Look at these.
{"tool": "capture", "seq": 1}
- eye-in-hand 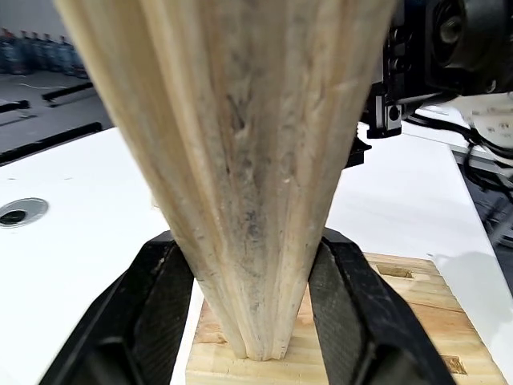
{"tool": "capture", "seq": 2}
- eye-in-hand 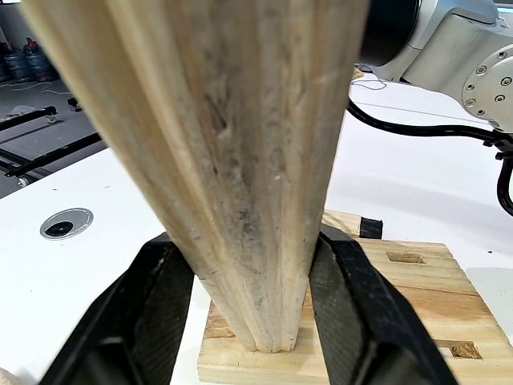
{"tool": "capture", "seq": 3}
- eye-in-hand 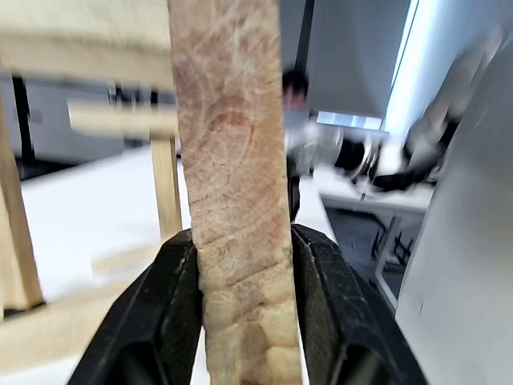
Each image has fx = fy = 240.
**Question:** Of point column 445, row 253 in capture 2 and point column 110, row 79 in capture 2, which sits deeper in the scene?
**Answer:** Point column 445, row 253 in capture 2.

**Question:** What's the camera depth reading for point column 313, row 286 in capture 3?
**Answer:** Roughly 7 cm.

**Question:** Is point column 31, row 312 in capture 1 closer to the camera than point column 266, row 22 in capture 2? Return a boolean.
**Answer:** False

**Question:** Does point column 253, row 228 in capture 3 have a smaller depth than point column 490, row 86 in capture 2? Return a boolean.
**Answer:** True

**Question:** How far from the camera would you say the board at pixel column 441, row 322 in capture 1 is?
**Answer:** Roughly 17 cm.

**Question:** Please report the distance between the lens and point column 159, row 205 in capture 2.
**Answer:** Roughly 6 cm.

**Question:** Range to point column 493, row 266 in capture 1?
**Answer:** Roughly 32 cm.

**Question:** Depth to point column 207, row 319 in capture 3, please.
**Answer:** Roughly 7 cm.

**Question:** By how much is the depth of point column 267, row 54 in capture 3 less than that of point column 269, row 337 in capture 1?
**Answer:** 4 cm.

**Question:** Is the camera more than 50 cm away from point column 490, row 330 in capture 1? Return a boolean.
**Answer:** False

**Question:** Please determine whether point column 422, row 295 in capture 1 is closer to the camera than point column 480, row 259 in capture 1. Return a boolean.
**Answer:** True

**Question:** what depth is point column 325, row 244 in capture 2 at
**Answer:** Roughly 7 cm.

